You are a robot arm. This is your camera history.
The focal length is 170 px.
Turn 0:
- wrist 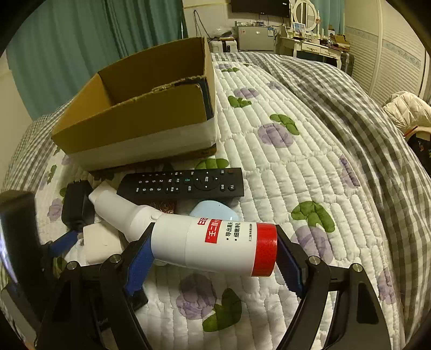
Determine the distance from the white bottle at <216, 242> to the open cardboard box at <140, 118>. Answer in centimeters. 12.6
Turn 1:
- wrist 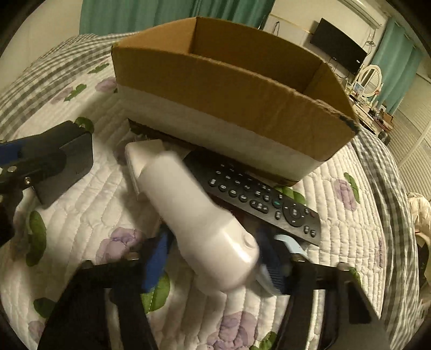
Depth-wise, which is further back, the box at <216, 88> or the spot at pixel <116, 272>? box at <216, 88>
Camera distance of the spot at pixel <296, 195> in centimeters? 17.2
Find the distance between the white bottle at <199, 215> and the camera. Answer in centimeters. 9.5
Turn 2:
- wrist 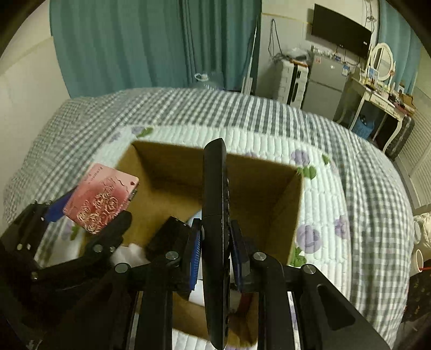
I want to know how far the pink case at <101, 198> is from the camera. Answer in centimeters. 13.0
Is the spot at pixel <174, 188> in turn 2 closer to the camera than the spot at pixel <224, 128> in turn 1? no
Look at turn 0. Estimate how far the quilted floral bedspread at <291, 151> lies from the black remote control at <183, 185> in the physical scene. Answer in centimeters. 13.3
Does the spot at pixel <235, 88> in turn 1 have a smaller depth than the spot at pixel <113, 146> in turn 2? yes
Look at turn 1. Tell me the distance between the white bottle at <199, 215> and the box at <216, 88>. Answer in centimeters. 8.2
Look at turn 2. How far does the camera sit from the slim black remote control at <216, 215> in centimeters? 10.8
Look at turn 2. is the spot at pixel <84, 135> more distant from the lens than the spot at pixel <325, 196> yes
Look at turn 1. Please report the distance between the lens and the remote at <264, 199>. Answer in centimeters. 13.8
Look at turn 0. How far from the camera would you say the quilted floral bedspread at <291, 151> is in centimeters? 18.5
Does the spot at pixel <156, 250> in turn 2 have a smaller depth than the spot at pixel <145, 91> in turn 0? yes
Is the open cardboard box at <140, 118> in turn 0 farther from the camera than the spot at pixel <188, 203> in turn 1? yes
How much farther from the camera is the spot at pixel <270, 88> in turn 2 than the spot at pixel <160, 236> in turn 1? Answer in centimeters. 166.0
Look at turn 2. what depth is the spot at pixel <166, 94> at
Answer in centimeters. 46.3
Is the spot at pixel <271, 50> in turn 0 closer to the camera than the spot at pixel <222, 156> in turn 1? no
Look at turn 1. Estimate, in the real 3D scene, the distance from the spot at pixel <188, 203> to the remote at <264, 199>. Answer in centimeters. 7.1
